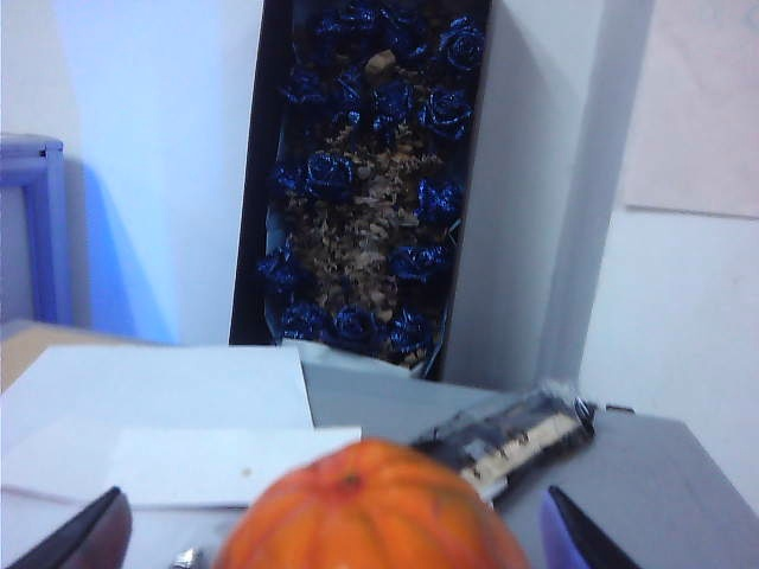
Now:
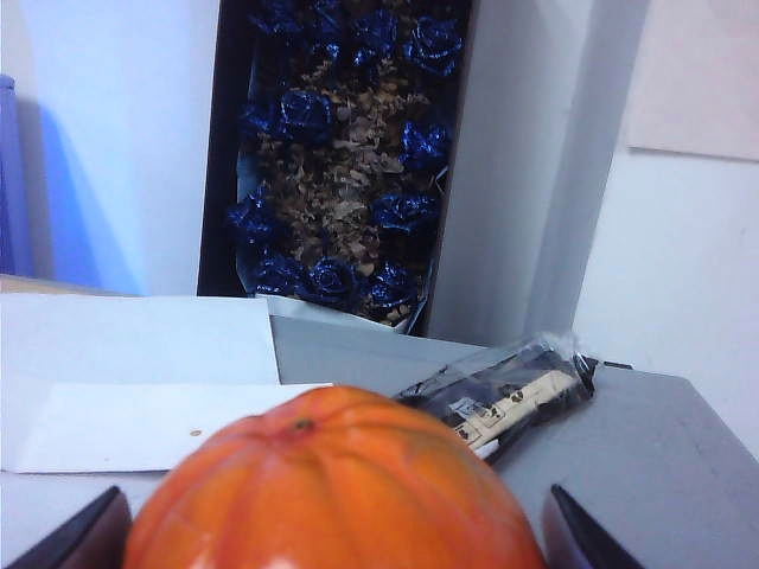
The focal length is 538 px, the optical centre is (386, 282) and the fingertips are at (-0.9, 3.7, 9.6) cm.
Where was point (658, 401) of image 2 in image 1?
[655, 442]
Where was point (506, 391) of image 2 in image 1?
[514, 435]
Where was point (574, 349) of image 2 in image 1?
[576, 395]
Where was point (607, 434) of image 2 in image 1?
[608, 473]
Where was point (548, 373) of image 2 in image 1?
[551, 418]
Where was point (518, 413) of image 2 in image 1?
[525, 455]
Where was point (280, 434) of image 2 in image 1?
[334, 488]
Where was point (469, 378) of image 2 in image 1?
[480, 423]
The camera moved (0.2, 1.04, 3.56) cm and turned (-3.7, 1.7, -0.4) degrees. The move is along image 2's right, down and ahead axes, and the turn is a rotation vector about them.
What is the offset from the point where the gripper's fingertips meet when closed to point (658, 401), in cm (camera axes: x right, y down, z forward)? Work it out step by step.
Match in image 1: (655, 442)
Lens distortion: small
With the camera's turn undone = (655, 442) rotated by (3.7, -1.7, 0.4) degrees = (630, 405)
Parallax in x = 630 - 658 = -28 px
Pixels from centre = 630 - 386 = 244 px
Depth = (focal length * move right - pixels from centre * move ahead) / parallax = (538 * 0.2 - 244 * 3.56) / (-28) = (107.6 - 868.64) / (-28) = -761.04 / (-28) = 27.2 cm
Right of the camera = (x - centre x) * depth / focal length = (658 - 386) * 27.2 / 538 = 13.8 cm
Down from the camera = (y - centre y) * depth / focal length = (401 - 282) * 27.2 / 538 = 6.0 cm
From the fingertips = (right, down, depth) - fingertips = (13.8, 6.0, 27.2) - (-0.9, 3.7, 9.6) = (14.7, 2.3, 17.6) cm
Would closing now pinch that exact spot? no
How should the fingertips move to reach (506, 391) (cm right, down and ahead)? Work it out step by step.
Match in image 1: (514, 435)
Lens distortion: small
With the camera's turn undone = (514, 435) rotated by (3.7, -1.7, 0.4) degrees = (494, 398)
Parallax in x = 494 - 506 = -12 px
Pixels from centre = 494 - 386 = 108 px
Depth = (focal length * move right - pixels from centre * move ahead) / parallax = (538 * 0.2 - 108 * 3.56) / (-12) = (107.6 - 384.48) / (-12) = -276.88 / (-12) = 23.1 cm
Right of the camera = (x - centre x) * depth / focal length = (506 - 386) * 23.1 / 538 = 5.2 cm
Down from the camera = (y - centre y) * depth / focal length = (391 - 282) * 23.1 / 538 = 4.7 cm
From the fingertips = (right, down, depth) - fingertips = (5.2, 4.7, 23.1) - (-0.9, 3.7, 9.6) = (6.1, 1.0, 13.5) cm
Would closing now pinch that exact spot? no
